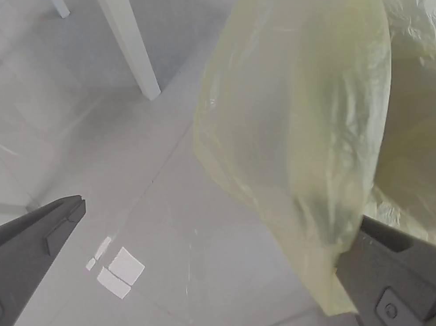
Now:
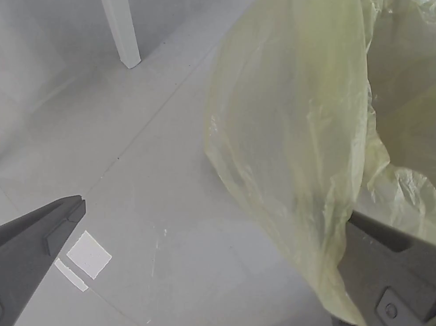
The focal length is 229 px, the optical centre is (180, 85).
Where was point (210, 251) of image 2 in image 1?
[239, 254]
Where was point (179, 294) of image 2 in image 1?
[216, 293]
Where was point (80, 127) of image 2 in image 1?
[115, 158]
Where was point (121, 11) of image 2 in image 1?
[139, 57]
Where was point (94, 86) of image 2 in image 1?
[121, 119]
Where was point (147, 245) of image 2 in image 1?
[184, 254]
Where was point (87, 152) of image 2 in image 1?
[124, 179]
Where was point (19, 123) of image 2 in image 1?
[58, 160]
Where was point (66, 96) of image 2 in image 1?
[98, 131]
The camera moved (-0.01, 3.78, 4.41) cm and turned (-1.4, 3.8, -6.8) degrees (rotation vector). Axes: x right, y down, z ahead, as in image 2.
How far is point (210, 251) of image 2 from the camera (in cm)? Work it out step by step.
Match in image 1: (239, 254)
Lens distortion: too large to triangulate
Estimated depth ~ 25.9 cm
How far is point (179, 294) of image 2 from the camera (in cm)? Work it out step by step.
Match in image 1: (216, 293)
Lens distortion: too large to triangulate
Estimated depth ~ 22.9 cm
